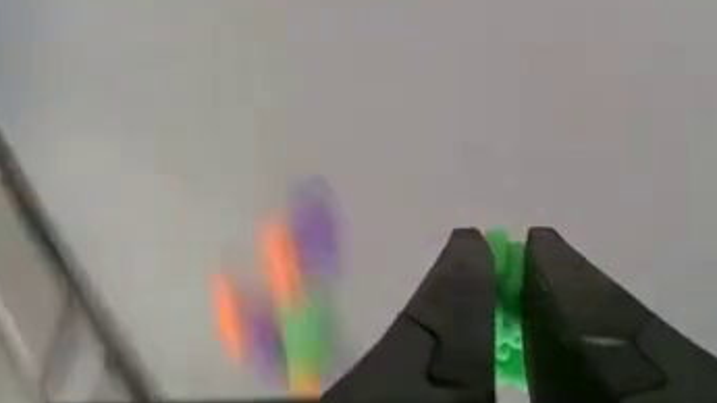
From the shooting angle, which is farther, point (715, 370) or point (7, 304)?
point (7, 304)

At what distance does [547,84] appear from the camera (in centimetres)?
19.9

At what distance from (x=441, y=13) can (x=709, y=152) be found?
10.1 cm

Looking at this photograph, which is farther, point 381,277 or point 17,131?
point 17,131

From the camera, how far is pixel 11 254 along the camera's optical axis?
484 mm

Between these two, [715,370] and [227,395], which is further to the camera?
[227,395]

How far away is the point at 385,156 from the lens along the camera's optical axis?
0.24 m

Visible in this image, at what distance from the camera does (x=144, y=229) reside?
0.36 metres

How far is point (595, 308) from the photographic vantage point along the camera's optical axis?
73mm

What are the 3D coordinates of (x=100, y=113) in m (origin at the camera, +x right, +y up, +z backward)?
(-0.140, 0.050, -0.392)

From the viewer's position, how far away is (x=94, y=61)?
1.296ft

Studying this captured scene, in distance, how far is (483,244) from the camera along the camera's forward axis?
0.09 m

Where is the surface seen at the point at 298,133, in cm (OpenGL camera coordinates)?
(-2.3, 2.7, -27.8)

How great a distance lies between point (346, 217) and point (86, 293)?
0.21m

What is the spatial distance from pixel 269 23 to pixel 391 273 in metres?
0.12

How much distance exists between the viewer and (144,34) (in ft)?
1.18

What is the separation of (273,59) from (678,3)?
16.9 cm

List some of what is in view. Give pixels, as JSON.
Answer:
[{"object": "green trinket", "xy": [503, 320]}]
